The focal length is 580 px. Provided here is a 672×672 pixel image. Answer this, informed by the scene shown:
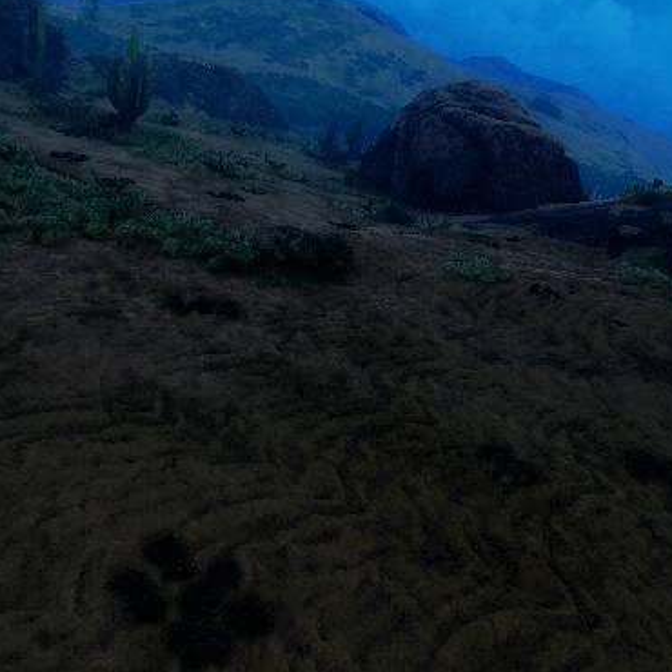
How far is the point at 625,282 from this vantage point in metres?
8.71

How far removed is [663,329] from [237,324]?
5.10m

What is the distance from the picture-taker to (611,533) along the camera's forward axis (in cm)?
356

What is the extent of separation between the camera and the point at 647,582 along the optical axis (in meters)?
3.18

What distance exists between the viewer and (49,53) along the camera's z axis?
3216cm

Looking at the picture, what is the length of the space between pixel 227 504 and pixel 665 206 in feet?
40.6

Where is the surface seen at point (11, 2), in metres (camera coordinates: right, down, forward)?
(-14.14, -14.76, 28.26)

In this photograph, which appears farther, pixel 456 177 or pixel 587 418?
pixel 456 177

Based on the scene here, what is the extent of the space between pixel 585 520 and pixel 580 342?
3540 mm

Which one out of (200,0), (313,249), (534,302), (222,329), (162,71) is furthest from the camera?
(200,0)

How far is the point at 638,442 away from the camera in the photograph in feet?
15.7

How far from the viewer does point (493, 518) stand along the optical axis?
11.5ft

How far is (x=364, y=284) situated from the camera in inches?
315

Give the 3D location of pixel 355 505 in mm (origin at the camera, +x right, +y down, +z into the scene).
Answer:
(128, 1013, 3441)

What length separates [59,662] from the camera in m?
2.28

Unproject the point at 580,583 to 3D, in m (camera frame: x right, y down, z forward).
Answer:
(1.38, 1.40, 3.10)

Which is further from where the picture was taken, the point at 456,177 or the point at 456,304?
the point at 456,177

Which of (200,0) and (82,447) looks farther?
(200,0)

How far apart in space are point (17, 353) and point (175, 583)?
2535mm

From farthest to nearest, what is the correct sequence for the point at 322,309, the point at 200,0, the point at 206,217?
the point at 200,0, the point at 206,217, the point at 322,309

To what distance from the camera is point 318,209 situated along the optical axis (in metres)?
13.9

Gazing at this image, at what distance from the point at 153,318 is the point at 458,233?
8.38 metres

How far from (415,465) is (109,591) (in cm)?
202
